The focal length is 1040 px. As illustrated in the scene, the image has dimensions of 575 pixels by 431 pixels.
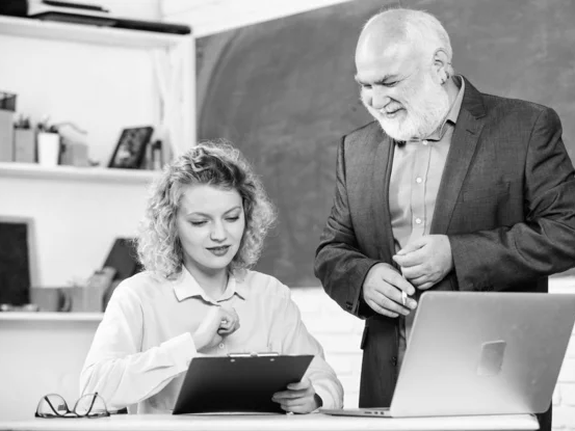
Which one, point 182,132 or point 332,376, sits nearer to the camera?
point 332,376

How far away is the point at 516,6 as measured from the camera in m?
3.47

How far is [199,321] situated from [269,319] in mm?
184

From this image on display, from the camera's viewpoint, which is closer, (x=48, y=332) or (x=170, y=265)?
(x=170, y=265)

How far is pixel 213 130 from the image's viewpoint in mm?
4451

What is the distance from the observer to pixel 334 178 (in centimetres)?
395

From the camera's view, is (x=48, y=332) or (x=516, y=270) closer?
(x=516, y=270)

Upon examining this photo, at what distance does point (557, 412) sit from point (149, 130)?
2.09m

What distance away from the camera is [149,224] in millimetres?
2498

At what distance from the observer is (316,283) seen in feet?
13.1

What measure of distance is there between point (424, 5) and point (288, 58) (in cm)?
69

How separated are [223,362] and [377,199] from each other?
77cm

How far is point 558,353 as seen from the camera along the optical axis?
187 cm

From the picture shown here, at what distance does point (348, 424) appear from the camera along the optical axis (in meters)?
1.65

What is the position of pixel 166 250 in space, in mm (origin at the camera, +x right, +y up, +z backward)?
(-280, -82, -2426)

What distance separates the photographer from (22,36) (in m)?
4.39

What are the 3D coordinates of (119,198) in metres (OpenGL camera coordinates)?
(-0.73, 0.07, -4.56)

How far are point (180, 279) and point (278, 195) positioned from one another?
1780 millimetres

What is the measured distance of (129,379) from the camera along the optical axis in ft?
6.84

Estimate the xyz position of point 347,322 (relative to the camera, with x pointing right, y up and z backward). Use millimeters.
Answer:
(225, -399, -3891)

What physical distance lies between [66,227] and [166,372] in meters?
2.44
